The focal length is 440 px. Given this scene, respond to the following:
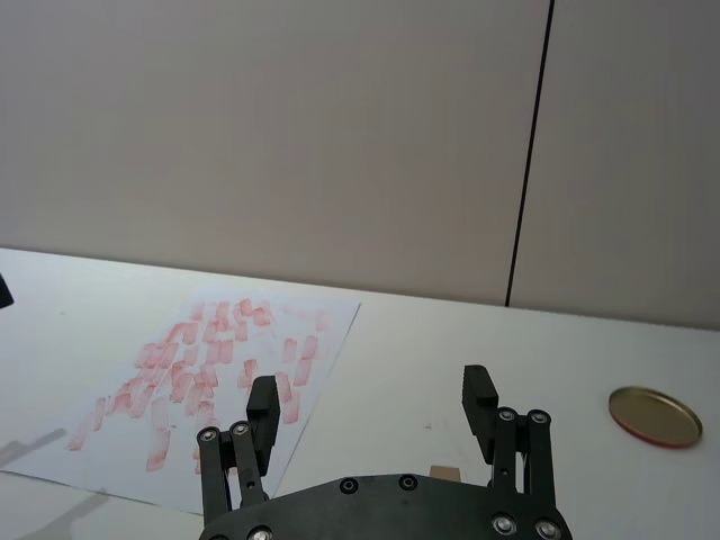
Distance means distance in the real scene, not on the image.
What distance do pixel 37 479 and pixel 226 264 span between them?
1.114 feet

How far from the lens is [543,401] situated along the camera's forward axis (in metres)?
0.392

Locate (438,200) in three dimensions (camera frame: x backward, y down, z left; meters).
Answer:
(-0.504, -0.079, -0.092)

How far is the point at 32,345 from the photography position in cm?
46.1

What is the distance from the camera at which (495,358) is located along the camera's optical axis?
0.445m

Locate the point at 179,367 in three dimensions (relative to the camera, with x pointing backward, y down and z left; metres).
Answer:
(-0.433, 0.095, 0.175)

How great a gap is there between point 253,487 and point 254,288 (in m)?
0.472

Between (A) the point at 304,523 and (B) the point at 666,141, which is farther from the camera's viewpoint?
(B) the point at 666,141

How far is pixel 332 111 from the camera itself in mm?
489

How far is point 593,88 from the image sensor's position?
41.9 centimetres

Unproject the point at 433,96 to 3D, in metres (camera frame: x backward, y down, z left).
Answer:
(-0.457, -0.180, -0.079)

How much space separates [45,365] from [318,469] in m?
0.304

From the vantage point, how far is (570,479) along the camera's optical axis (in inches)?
12.52

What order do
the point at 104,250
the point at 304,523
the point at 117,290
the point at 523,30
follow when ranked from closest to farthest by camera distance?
1. the point at 304,523
2. the point at 523,30
3. the point at 117,290
4. the point at 104,250

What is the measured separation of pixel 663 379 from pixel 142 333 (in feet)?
1.744

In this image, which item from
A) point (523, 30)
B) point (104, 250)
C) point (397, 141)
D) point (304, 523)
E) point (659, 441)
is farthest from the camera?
point (104, 250)

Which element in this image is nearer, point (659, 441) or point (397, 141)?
point (659, 441)

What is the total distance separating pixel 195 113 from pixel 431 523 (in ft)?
1.772

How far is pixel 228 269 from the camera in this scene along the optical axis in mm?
615

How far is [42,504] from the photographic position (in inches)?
11.79

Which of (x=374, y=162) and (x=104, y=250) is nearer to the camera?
(x=374, y=162)

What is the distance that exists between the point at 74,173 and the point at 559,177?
0.620 m

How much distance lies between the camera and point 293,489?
1.018 ft
